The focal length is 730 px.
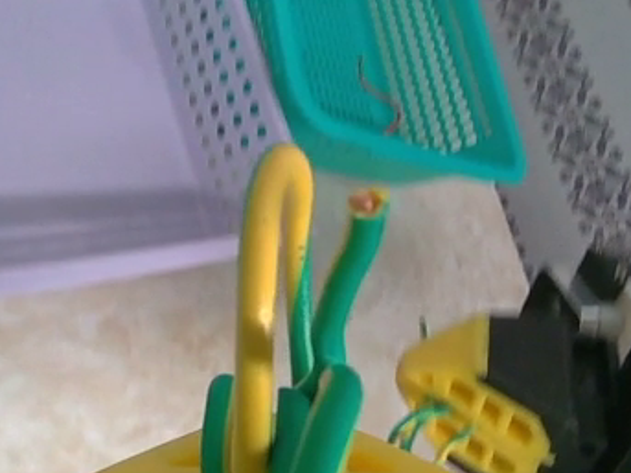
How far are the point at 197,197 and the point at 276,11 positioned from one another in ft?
0.42

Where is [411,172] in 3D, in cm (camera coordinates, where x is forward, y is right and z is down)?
(54.3, 7.1, -4.8)

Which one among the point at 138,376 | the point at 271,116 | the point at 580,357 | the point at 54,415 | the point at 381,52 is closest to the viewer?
the point at 580,357

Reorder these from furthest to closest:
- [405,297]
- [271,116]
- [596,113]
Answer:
1. [596,113]
2. [405,297]
3. [271,116]

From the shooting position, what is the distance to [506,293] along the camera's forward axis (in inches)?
27.95

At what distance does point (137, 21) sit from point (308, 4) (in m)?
0.20

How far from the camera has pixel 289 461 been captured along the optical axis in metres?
0.07

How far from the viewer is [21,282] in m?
0.28

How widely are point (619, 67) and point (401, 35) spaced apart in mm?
258

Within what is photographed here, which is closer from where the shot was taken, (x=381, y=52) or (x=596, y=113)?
(x=381, y=52)

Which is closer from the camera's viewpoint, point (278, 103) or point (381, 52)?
point (278, 103)

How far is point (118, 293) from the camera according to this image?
0.40 m

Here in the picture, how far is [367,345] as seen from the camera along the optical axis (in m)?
0.54

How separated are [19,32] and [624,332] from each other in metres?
0.35

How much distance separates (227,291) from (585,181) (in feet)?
1.58

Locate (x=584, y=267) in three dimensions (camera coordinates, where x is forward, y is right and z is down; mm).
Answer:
(341, 123, 14)

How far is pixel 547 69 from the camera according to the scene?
0.81 m

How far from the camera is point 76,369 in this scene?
370 millimetres

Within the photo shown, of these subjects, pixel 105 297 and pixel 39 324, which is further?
pixel 105 297

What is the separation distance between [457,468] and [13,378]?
20.9 cm

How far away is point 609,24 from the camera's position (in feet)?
2.51

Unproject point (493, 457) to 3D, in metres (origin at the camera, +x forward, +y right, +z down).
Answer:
(0.285, 0.068, 0.084)

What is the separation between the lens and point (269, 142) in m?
0.42
